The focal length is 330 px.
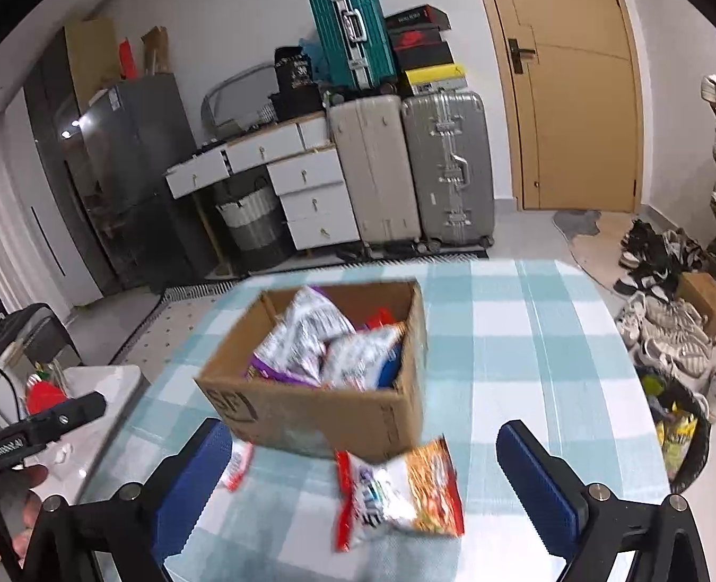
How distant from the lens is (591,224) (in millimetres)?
1701

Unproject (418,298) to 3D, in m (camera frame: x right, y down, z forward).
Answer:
(0.066, 0.008, 0.353)

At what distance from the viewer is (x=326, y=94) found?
1.481 metres

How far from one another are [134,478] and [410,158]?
1655mm

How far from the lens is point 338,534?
0.234 m

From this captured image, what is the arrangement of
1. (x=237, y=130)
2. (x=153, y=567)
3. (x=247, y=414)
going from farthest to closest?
(x=237, y=130)
(x=247, y=414)
(x=153, y=567)

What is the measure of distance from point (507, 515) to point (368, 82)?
5.624 ft

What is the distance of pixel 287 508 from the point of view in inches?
11.15

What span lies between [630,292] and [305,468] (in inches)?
58.62

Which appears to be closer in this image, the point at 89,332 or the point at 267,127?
the point at 267,127

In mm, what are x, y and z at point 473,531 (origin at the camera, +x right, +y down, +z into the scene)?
(107, 216, 223)

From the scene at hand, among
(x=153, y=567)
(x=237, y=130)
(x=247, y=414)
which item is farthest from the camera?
(x=237, y=130)

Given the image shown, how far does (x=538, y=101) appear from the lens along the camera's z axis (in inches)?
62.94

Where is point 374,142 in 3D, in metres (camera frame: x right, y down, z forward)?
(0.079, -0.742, 1.507)

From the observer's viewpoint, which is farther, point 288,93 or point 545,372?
point 288,93

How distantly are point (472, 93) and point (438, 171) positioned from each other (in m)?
0.450

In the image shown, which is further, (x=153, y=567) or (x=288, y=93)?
(x=288, y=93)

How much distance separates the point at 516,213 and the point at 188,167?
6.920 feet

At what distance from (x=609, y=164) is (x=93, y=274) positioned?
459.2 centimetres

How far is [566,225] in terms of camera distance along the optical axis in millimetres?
1745

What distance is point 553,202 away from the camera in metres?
1.960

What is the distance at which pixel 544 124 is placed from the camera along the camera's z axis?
1.672 m

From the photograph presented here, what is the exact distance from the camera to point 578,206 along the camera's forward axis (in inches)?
75.20
